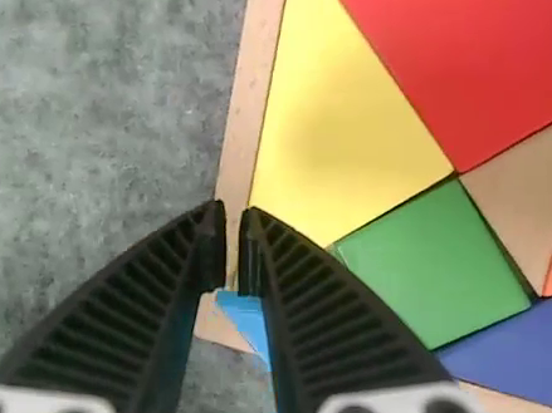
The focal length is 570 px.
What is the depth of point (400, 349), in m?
0.085
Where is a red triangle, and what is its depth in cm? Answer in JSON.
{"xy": [493, 52], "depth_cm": 14.2}
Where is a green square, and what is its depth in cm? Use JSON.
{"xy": [429, 256], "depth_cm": 15.1}
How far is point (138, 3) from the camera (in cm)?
17.9
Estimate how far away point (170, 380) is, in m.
0.095
